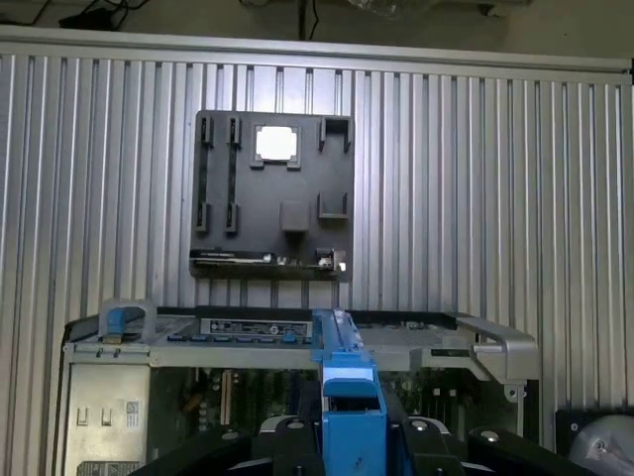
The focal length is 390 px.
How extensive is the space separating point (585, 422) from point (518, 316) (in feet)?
0.539

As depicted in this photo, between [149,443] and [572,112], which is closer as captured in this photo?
[149,443]

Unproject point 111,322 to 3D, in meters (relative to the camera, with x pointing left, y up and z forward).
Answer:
(0.175, -0.068, 0.330)

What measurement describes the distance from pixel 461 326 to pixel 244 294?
263mm

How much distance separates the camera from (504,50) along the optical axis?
1435 millimetres

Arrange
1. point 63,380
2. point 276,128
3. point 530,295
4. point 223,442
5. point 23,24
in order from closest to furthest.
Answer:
point 223,442 → point 63,380 → point 276,128 → point 530,295 → point 23,24

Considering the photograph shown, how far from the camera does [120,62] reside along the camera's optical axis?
1.649 feet

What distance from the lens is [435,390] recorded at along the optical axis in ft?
1.548

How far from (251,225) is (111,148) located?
0.677ft

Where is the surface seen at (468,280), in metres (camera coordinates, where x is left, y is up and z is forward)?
(-0.201, -0.050, 0.516)

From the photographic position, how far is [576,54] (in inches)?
57.07

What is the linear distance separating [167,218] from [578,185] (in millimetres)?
556

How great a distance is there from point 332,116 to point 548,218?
0.324m

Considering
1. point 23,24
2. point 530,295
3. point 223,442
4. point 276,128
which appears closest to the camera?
point 223,442

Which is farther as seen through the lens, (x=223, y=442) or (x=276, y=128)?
(x=276, y=128)

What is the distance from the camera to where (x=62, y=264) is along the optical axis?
485 millimetres

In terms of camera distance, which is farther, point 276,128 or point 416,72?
point 416,72

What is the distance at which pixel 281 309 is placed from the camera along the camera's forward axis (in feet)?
1.593

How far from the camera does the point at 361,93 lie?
1.711 ft

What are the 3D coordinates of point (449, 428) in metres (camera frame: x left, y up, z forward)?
(-0.167, -0.233, 0.485)

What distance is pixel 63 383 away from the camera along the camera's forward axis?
0.323 meters

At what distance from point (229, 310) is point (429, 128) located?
1.165 ft

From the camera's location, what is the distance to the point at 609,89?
548mm
